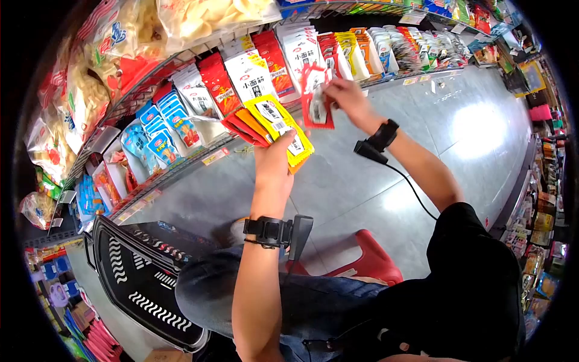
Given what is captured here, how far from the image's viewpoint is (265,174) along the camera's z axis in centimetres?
25.7

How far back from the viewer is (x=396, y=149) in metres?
0.331

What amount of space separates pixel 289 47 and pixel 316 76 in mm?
174

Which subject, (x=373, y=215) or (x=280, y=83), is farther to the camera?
(x=373, y=215)

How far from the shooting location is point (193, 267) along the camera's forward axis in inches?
10.83

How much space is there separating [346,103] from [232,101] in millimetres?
354

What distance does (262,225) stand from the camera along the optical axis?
0.793ft

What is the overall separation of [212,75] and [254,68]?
0.124 m

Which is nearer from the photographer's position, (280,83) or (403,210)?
(280,83)

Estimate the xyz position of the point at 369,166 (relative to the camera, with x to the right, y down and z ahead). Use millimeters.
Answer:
(312, -74, 742)

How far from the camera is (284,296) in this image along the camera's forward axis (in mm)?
291

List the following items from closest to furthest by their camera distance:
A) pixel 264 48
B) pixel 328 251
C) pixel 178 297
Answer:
1. pixel 178 297
2. pixel 264 48
3. pixel 328 251

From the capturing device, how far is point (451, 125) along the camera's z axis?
77.6 cm

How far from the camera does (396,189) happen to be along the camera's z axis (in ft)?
2.504

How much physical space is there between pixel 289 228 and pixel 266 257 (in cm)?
5.6

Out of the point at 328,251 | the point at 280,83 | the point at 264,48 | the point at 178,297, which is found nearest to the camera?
the point at 178,297

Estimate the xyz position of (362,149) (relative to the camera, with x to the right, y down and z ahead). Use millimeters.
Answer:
(130, -67, 343)

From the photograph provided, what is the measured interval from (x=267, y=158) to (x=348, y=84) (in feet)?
0.751

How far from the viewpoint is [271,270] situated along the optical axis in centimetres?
23.3

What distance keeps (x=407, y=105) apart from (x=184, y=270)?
1.065 metres

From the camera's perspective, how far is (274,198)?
0.259 metres

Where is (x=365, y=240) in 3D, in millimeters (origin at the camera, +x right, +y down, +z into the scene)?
(252, 208, 622)
